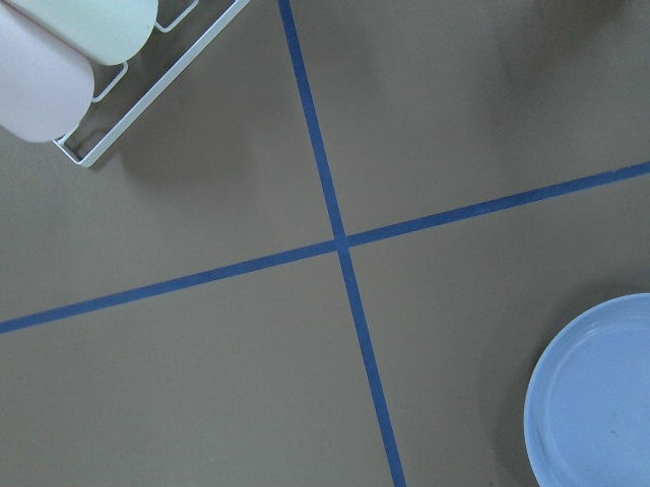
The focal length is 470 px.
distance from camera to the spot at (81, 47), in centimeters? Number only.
31.9

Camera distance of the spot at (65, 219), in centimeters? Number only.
41.9

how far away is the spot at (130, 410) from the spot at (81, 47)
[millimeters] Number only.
290

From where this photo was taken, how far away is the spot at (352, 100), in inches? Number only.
16.1

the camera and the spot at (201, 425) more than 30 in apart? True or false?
False.

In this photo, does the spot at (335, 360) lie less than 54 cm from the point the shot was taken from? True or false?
True.

